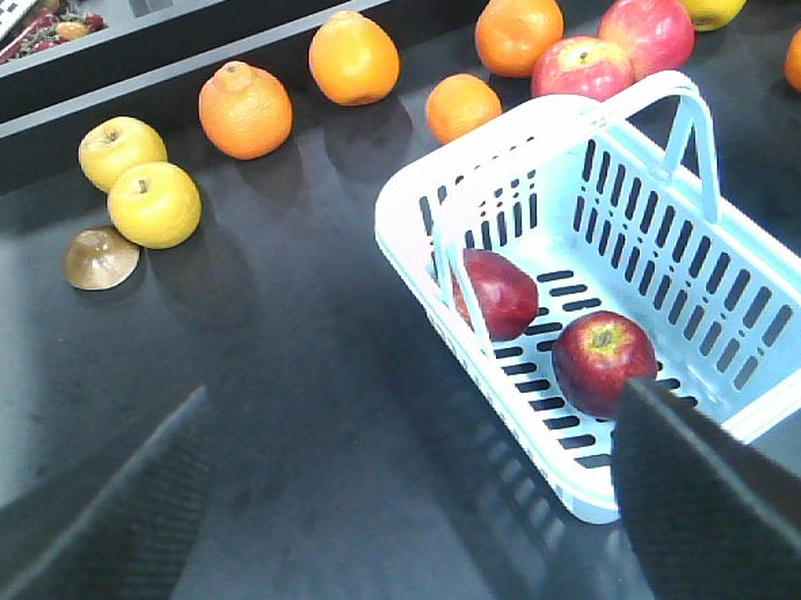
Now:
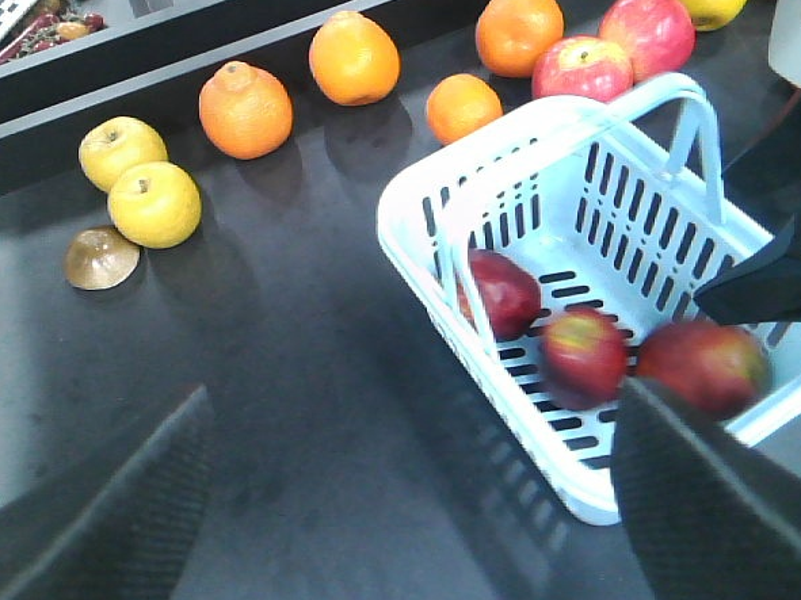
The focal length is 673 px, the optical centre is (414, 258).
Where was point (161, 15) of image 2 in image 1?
[161, 15]
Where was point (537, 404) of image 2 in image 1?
[533, 403]
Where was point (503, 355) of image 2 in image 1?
[499, 354]
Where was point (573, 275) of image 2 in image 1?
[571, 274]
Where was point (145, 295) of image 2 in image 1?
[145, 296]
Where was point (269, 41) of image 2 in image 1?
[268, 41]
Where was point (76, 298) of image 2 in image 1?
[76, 298]
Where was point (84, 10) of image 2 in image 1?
[84, 10]
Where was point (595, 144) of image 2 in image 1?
[592, 142]
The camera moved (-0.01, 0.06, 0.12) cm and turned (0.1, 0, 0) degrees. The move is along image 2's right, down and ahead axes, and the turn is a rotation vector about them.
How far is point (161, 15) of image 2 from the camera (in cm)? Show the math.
Match in image 1: (161, 15)
Lens distortion: small
Corrected for the turn = (161, 15) rotated by (-0.1, 0, 0) degrees = (161, 16)
Shift in y = 16 - 15 = 1 px, too small to triangulate
Depth by eye ≈ 78.3 cm
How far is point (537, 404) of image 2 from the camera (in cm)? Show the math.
Match in image 1: (533, 403)
Lens distortion: small
Corrected for the turn = (533, 403) rotated by (-0.1, 0, 0) degrees = (533, 404)
Shift in x = 533 - 537 = -4 px, too small to triangulate
Depth by eye ≈ 52.8 cm
